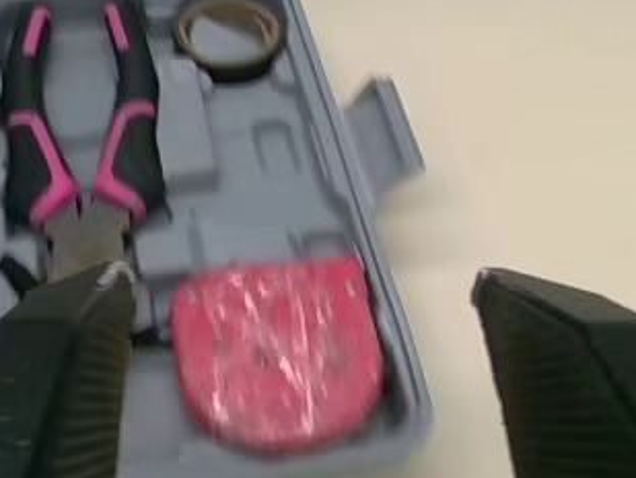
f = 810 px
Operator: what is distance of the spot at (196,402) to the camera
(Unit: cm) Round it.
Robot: 21 cm.
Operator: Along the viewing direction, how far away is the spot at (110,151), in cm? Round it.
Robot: 25 cm.
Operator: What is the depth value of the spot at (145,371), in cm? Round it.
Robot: 23 cm.
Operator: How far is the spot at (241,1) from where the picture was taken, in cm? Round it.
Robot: 31 cm.
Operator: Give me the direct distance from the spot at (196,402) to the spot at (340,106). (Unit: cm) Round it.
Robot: 14 cm.
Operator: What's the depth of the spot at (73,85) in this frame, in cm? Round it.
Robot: 28 cm.
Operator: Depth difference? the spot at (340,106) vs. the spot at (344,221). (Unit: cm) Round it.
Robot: 4 cm.
